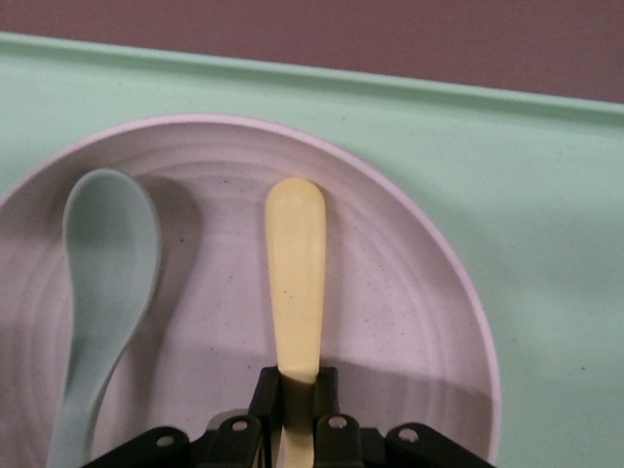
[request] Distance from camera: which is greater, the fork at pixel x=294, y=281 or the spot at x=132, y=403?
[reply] the spot at x=132, y=403
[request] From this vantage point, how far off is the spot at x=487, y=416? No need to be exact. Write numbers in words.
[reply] fourteen centimetres
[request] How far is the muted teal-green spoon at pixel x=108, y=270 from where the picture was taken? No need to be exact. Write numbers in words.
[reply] fifteen centimetres
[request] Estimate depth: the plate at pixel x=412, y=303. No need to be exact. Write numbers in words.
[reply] sixteen centimetres
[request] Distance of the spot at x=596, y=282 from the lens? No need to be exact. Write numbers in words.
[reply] fifteen centimetres
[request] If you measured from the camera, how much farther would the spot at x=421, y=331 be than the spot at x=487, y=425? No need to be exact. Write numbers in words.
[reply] two centimetres
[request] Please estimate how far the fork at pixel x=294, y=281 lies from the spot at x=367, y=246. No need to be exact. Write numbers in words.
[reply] three centimetres
